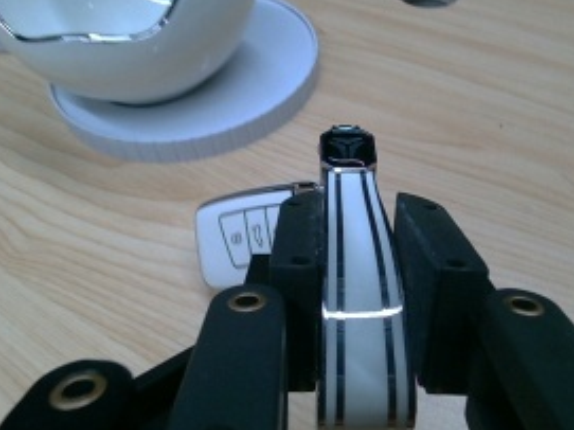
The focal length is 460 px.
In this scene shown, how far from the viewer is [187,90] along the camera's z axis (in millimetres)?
254

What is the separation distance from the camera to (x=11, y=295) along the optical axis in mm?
216

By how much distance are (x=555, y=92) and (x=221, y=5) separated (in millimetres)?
204

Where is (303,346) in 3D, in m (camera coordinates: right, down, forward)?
(0.003, 0.023, 0.079)

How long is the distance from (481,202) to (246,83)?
0.148 meters

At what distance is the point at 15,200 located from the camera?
251 millimetres

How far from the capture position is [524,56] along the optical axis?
0.295 m

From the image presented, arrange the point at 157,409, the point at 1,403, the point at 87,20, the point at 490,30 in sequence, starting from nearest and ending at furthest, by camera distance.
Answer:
the point at 157,409, the point at 1,403, the point at 87,20, the point at 490,30

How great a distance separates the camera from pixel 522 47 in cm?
30.0

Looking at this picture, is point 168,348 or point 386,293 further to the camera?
point 168,348

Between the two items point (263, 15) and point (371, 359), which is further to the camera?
point (263, 15)

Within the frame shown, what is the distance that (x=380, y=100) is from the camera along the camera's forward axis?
27.7 cm

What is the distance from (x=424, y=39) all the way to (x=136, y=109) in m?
0.197

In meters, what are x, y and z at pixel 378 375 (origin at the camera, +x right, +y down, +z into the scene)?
(0.015, 0.027, 0.076)

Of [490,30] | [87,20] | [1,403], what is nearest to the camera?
[1,403]

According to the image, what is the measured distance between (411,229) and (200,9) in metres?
0.171

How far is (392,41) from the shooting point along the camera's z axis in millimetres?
315

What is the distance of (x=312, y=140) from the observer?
0.260 metres

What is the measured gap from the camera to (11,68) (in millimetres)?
327

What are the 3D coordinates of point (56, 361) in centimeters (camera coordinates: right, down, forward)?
(-9.4, 6.0, 19.4)

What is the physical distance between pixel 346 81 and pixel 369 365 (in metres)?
0.242

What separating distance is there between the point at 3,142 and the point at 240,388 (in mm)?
283

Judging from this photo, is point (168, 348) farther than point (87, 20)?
No
